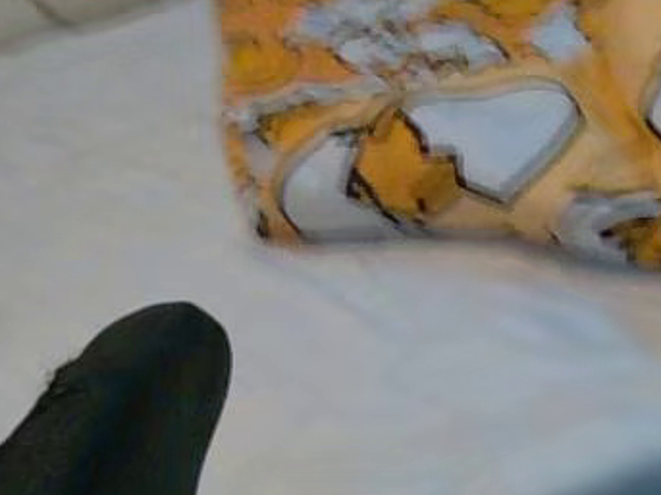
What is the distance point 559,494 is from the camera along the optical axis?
0.30 metres

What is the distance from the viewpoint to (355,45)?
0.83 metres

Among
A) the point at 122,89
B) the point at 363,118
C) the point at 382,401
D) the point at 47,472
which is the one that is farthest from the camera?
the point at 122,89

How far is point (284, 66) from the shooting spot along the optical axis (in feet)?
2.71

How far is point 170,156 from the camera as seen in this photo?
2.384 ft

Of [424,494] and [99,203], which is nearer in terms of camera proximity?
[424,494]

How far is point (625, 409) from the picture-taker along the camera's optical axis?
327mm

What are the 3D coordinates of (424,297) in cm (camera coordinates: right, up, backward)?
(5.5, -2.9, -45.1)

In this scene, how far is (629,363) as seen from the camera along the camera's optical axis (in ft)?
1.18

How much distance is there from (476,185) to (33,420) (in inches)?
15.33

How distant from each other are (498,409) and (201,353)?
28.2 cm

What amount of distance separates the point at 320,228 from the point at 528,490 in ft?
0.85

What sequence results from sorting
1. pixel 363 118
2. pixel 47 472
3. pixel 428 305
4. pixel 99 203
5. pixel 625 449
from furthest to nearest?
pixel 99 203
pixel 363 118
pixel 428 305
pixel 625 449
pixel 47 472

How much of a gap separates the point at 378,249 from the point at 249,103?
0.31 meters

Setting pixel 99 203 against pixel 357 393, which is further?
pixel 99 203

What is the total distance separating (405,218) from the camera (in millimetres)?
486

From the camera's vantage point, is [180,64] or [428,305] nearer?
[428,305]

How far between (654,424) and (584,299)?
0.357ft

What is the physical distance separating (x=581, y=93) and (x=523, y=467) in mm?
273

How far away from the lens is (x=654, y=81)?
454mm

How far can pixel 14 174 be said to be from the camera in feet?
2.58

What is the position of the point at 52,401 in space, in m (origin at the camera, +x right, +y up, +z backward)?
(-0.026, -0.015, -0.077)

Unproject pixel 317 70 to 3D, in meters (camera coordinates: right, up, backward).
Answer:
(-0.011, 0.174, -0.798)
